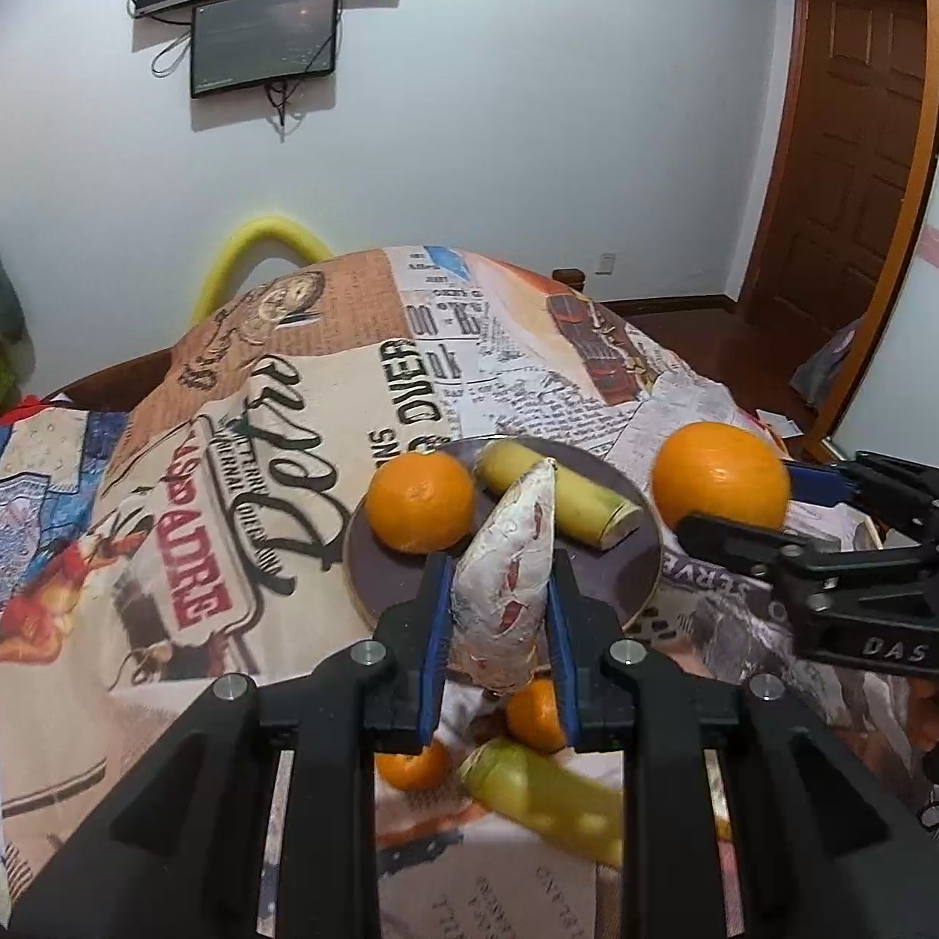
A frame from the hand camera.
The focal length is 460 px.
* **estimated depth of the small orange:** 25 cm
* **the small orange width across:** 7 cm
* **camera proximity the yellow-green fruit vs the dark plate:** the yellow-green fruit
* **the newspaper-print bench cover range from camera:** 29 cm
